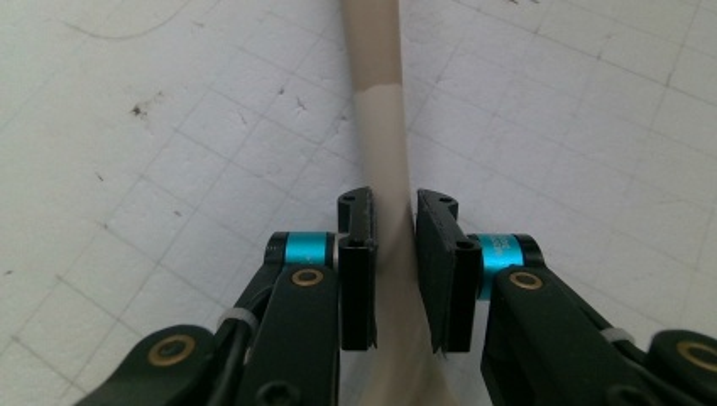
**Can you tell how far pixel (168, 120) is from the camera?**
That's 0.130 metres.

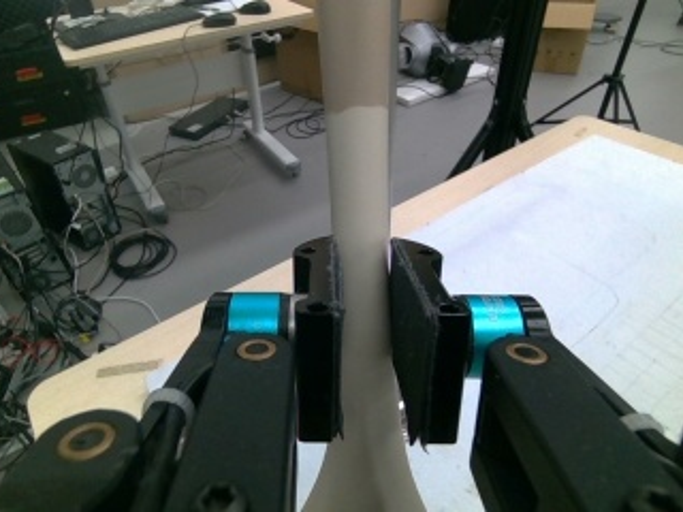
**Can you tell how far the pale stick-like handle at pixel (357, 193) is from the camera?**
That's 0.096 metres.

